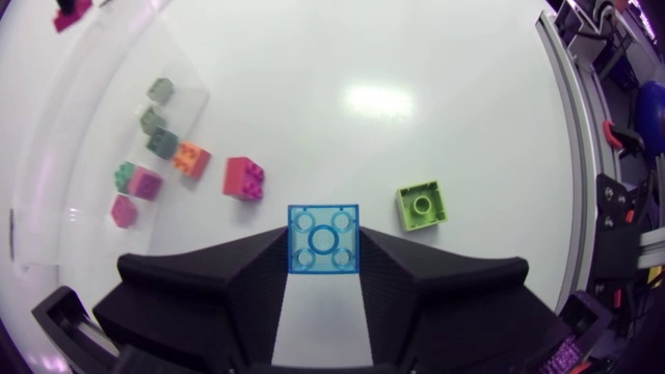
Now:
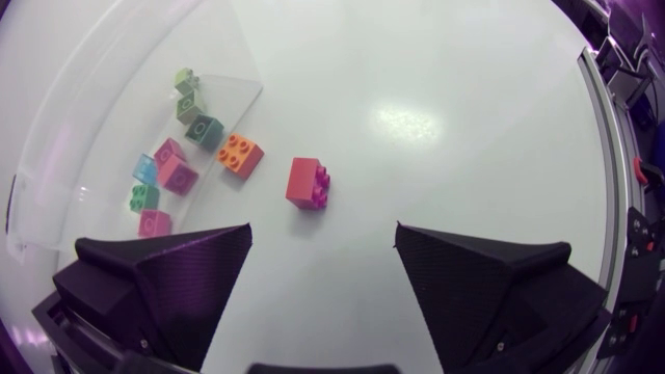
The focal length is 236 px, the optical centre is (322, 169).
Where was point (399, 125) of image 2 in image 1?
[327, 114]
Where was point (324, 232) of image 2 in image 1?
[262, 220]
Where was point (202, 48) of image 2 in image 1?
[145, 73]
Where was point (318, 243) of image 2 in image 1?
[258, 230]
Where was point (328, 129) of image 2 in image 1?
[263, 126]
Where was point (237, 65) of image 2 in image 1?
[181, 80]
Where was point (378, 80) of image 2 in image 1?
[309, 72]
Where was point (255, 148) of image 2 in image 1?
[201, 152]
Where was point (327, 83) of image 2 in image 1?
[263, 82]
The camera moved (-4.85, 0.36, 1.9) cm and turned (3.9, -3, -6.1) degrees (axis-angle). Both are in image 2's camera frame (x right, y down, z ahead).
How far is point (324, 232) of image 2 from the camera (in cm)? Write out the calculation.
In image 1: (262, 220)
Lens distortion: small
Without the rotation = (262, 220) rotated by (-3.9, 3, 6.1) degrees = (268, 230)
Disparity in x = 268 - 324 = -56 px
Pixels from centre = 268 - 322 = -54 px
Depth = (focal length * move right - pixels from centre * move ahead) / disparity = (236 * (-4.85) - (-54) * 1.9) / (-56) = (-1144.6 - (-102.6)) / (-56) = -1042 / (-56) = 18.6 cm
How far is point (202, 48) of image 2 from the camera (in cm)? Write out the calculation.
In image 1: (145, 73)
Lens distortion: too large to triangulate
Depth by eye ~ 15.6 cm
